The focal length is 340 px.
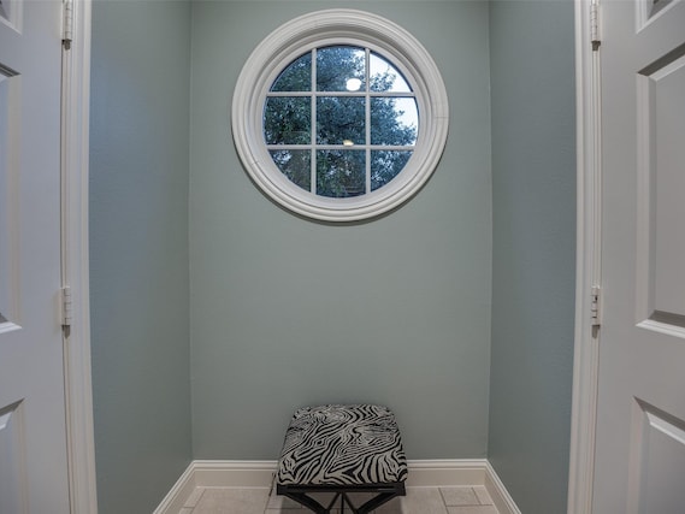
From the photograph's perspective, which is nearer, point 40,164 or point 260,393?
point 40,164

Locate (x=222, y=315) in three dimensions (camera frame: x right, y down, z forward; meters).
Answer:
(-0.58, 0.28, 1.65)

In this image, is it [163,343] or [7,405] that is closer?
[7,405]

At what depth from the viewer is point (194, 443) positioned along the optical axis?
1.66 m

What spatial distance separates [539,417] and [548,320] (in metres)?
0.35

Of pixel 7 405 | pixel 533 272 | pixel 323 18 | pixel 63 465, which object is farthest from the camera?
pixel 323 18

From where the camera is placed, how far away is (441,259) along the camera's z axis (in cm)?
165

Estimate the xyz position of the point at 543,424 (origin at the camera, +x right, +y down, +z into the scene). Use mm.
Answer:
(694, 578, 1196)

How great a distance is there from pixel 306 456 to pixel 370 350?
1.87 ft

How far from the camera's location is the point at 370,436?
1.34 meters

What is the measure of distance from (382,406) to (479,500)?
23.3 inches

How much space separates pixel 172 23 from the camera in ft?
4.90

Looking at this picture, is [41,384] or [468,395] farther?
[468,395]

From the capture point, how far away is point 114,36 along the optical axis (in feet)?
3.66

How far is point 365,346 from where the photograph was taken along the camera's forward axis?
165 centimetres

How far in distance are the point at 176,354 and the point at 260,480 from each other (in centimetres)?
74

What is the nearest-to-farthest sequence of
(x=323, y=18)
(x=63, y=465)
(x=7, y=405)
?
(x=7, y=405) → (x=63, y=465) → (x=323, y=18)

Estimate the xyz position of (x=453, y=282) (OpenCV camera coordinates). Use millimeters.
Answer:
(530, 121, 1654)

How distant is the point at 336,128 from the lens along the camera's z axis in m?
1.72

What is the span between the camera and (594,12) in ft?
3.15

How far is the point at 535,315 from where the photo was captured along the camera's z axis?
1260 mm

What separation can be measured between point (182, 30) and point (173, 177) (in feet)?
2.28

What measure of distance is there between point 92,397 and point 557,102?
1684 millimetres
